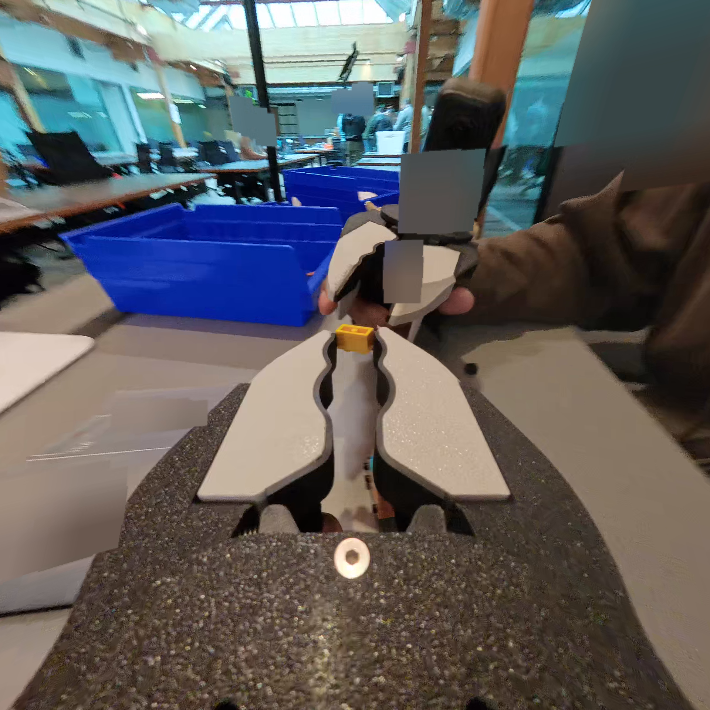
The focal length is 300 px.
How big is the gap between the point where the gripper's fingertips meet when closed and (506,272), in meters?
0.258

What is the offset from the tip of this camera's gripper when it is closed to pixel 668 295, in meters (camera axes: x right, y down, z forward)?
(0.300, -0.048, 0.141)

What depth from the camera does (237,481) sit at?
0.217 feet

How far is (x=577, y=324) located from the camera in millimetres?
373

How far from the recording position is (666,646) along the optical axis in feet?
0.449

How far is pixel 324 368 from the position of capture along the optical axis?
4.01 inches

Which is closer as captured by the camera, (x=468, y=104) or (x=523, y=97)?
(x=468, y=104)

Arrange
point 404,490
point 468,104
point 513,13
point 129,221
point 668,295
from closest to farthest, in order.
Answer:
point 404,490, point 468,104, point 668,295, point 129,221, point 513,13

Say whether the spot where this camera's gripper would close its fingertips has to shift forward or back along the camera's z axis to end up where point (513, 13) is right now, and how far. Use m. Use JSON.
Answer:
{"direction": "forward", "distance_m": 1.044}

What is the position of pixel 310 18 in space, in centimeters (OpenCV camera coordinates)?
(-73.7, -556.3, 492.7)

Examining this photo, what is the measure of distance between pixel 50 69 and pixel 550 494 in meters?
7.944

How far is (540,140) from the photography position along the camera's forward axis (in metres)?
4.097

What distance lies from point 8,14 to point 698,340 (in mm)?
8013

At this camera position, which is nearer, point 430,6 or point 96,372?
point 96,372

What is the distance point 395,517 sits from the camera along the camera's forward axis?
7.28 inches

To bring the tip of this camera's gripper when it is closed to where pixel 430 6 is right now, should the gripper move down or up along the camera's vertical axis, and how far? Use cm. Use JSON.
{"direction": "up", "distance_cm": 466.8}

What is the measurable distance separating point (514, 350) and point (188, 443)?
0.334m

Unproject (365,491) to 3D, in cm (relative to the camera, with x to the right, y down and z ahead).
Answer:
(0.7, 9.2, 20.0)

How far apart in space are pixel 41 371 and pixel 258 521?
1.246 ft

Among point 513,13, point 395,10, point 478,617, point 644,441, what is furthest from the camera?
point 395,10

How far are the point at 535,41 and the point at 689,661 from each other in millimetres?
6060

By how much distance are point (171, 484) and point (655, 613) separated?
0.228 m

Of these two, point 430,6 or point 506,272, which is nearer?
point 506,272

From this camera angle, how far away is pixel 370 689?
0.038 meters

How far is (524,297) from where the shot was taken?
13.35 inches

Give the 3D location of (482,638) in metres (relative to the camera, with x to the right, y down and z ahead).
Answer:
(0.018, 0.039, 0.041)

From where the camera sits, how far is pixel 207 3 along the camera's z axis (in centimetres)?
449.8
